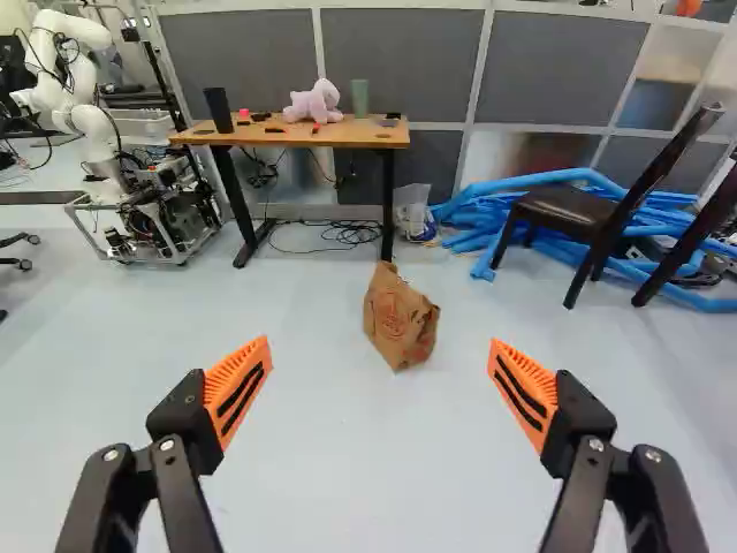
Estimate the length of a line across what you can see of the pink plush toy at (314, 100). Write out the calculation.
Actual size ≈ 23.9 cm
Edge pixels: (290, 100), (339, 100)
Size in the image = 339 - 290 = 49 px
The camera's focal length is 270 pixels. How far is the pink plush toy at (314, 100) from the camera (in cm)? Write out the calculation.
Depth = focal length · actual size / size in the image = 270 · 23.9 / 49 = 131.7 cm
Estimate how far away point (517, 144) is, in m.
1.690
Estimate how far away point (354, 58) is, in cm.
142.8
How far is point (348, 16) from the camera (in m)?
1.319
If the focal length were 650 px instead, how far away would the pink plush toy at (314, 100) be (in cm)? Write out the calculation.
Depth = focal length · actual size / size in the image = 650 · 23.9 / 49 = 317.0 cm
